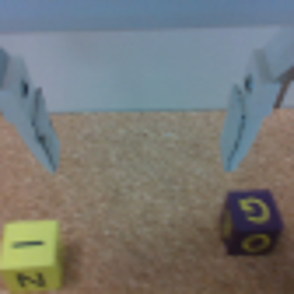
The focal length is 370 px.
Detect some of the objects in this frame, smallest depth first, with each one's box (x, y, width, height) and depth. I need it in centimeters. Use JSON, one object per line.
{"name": "yellow cube", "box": [0, 220, 63, 70], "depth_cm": 23.5}
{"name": "purple cube", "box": [220, 189, 64, 67], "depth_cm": 26.0}

